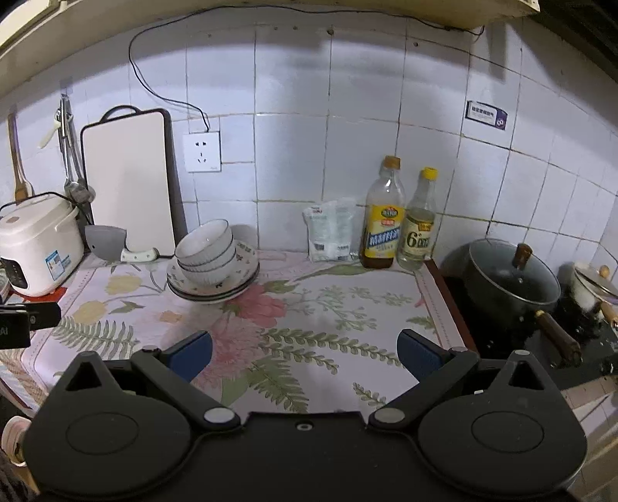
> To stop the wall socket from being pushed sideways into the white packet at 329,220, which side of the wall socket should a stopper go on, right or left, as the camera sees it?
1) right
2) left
1) right
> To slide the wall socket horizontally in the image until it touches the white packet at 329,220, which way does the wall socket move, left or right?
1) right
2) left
1) right
